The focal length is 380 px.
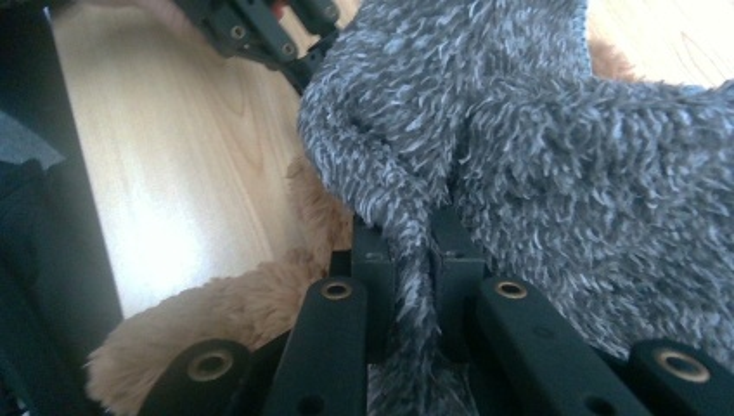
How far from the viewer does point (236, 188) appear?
225mm

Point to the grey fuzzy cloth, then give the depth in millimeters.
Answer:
[554, 163], 96 millimeters

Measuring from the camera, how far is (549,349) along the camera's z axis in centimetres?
5.5

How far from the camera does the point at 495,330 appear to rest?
0.203ft

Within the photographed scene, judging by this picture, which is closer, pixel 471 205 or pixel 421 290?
pixel 421 290

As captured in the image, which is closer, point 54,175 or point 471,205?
point 471,205

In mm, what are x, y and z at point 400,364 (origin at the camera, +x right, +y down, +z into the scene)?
(7, 33, 80)

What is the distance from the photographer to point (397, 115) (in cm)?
9.7

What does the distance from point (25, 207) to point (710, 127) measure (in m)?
0.338

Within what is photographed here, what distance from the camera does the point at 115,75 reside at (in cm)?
24.8

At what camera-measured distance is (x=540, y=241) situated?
0.337 feet

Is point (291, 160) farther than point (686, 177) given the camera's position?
Yes

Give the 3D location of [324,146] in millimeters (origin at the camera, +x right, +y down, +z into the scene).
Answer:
(-10, -15, 94)

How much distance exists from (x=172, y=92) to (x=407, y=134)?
0.682ft

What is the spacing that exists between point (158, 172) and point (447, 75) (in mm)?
196

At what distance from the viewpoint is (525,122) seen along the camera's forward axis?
3.87 inches

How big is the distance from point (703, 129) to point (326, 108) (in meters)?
0.093

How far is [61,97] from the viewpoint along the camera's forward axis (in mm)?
251
